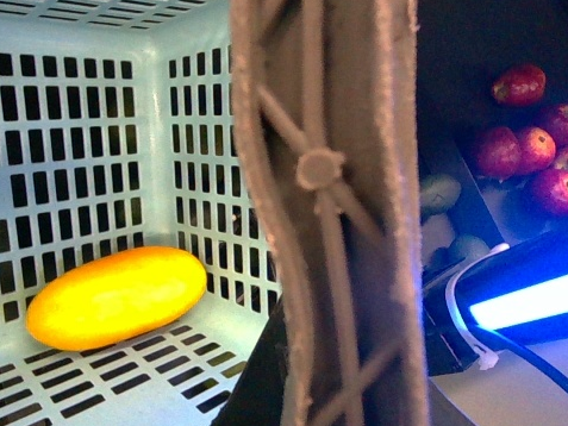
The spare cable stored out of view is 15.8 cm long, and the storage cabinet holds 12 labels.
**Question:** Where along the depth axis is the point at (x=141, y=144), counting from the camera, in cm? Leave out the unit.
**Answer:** 32.8

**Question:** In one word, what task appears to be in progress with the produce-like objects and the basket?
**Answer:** Sorting

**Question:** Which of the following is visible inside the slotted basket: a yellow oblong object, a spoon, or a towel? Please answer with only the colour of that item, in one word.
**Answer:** Yellow

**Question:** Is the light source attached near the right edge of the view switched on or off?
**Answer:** It is switched on.

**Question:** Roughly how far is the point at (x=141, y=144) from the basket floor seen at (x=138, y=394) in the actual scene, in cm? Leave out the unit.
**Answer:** 16.3

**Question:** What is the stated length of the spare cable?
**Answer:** The spare cable is stated to be 15.8 cm long.

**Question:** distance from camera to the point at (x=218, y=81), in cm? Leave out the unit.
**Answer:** 29.2

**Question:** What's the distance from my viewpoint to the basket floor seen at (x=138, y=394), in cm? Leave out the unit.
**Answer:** 27.0

